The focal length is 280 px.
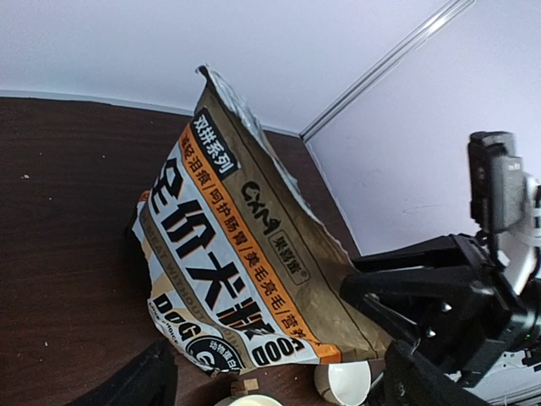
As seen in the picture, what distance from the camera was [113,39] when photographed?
0.38m

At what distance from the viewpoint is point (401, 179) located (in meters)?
0.73

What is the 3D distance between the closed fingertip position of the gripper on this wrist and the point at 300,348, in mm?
131

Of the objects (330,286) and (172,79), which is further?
(172,79)

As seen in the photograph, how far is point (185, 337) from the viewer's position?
270 millimetres

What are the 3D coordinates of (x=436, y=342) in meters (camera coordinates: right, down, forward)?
(0.094, 0.077, 0.138)

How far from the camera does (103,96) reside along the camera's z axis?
474 mm

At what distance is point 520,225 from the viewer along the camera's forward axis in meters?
0.12

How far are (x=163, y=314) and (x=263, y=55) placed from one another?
1.825 ft

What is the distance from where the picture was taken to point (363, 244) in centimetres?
81.8

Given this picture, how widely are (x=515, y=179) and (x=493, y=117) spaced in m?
0.64

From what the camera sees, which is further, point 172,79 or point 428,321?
point 172,79

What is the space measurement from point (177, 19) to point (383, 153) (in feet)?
2.06

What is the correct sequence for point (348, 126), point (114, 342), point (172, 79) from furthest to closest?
point (348, 126) > point (172, 79) > point (114, 342)

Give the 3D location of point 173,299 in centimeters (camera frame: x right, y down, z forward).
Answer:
(-9.8, 8.4, 24.9)

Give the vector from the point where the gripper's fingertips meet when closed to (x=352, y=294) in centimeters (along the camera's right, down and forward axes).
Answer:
(4.4, -0.3, 6.9)

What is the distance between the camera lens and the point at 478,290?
0.397 feet

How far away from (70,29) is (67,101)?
139 millimetres

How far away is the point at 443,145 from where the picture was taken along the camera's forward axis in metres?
0.65

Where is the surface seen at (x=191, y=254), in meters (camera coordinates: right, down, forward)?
(-0.071, 0.035, 0.225)

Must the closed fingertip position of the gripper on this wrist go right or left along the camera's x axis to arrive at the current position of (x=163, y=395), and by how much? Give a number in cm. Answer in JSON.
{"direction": "left", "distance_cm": 4.1}

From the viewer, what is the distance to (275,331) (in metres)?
0.20

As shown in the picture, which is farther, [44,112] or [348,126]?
[348,126]

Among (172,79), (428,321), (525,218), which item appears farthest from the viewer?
(172,79)

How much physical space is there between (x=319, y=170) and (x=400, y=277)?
29.10 inches

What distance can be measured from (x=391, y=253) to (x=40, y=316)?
0.38 meters

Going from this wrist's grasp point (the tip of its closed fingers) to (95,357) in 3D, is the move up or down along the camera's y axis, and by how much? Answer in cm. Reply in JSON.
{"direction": "down", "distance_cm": 12.5}
